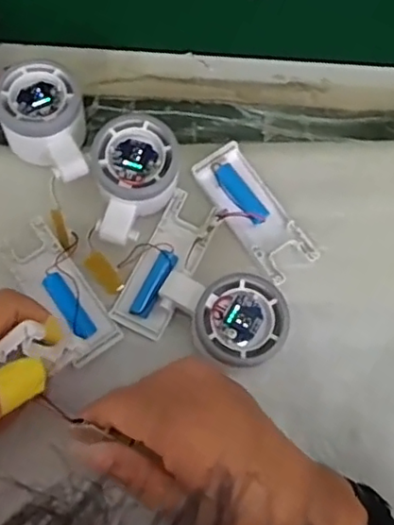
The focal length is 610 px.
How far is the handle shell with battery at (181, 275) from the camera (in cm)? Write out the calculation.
Edge pixels: (214, 208), (144, 337)
Physical span ≈ 10.2 cm
Span in pixels = √((214 - 144)² + (337 - 208)²) = 147 px
Depth = focal length × physical span / span in pixels = 610 × 10.2 / 147 = 42.3 cm
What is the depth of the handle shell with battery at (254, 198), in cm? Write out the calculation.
Edge pixels: (198, 161), (284, 282)
Physical span ≈ 10.6 cm
Span in pixels = √((284 - 198)² + (282 - 161)²) = 148 px
Depth = focal length × physical span / span in pixels = 610 × 10.6 / 148 = 43.7 cm
